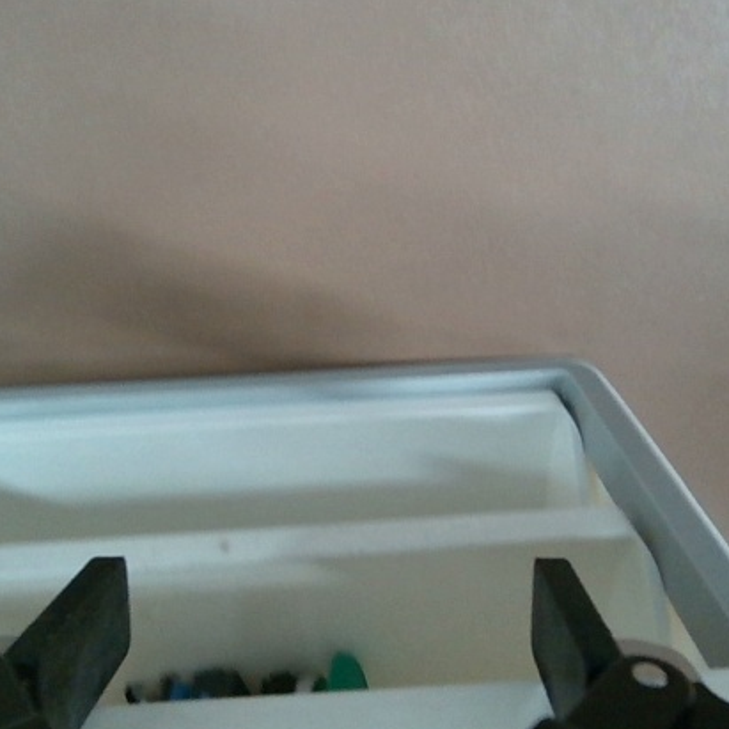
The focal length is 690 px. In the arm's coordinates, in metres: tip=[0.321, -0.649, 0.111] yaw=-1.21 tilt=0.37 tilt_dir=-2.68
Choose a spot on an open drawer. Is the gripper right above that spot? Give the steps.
Open drawer: at (334, 394)
Going straight down, the gripper lands at: (335, 373)
Offset right in the picture ≈ 0.000 m
Offset up in the picture ≈ -0.006 m
Picture right, in the arm's axes = (cos(yaw), sin(yaw)) = (cos(-1.21), sin(-1.21)) = (0.353, -0.936)
Picture up, in the arm's axes = (-sin(yaw), cos(yaw)) = (0.936, 0.353)
Move = offset right × picture right + offset up × picture up = 0.000 × (0.353, -0.936) + (-0.006) × (0.936, 0.353) = (-0.006, -0.002) m
Goal = tip + move = (0.321, -0.649) + (-0.006, -0.002) = (0.315, -0.651) m
Distance to move = √((-0.006)² + (-0.002)²) = 0.006 m
Lined up (within 0.02 m)? 0.006 < 0.02, so yes
